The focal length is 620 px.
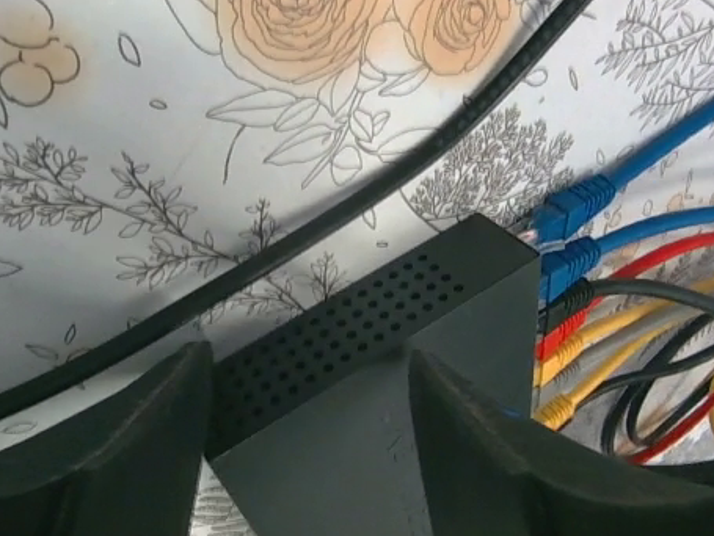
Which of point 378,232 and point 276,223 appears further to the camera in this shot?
point 378,232

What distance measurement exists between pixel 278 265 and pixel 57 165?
53mm

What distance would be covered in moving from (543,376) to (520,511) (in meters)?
0.160

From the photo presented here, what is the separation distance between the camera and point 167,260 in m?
0.131

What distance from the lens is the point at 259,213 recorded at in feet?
0.451

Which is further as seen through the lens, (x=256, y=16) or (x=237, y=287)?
(x=237, y=287)

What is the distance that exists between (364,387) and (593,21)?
0.365 ft

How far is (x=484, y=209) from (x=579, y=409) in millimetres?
166

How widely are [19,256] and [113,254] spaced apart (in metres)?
0.018

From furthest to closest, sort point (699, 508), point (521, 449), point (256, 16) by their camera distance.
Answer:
1. point (256, 16)
2. point (521, 449)
3. point (699, 508)

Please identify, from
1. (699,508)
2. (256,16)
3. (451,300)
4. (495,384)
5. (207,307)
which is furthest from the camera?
(495,384)

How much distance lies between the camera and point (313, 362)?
0.496ft

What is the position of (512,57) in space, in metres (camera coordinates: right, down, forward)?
(0.038, -0.052, 0.155)

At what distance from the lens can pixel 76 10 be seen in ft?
0.316

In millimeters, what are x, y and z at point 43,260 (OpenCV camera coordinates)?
(-61, -1, 115)

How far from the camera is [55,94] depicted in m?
0.101

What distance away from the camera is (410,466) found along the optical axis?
7.35 inches

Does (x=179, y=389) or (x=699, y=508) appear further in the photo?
(x=179, y=389)

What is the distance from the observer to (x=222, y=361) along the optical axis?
155 millimetres

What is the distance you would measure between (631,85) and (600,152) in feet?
0.069

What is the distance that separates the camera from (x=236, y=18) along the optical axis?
112 millimetres

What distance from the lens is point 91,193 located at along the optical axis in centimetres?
11.3

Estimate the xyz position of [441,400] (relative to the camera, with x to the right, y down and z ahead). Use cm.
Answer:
(1.6, 2.5, 11.6)
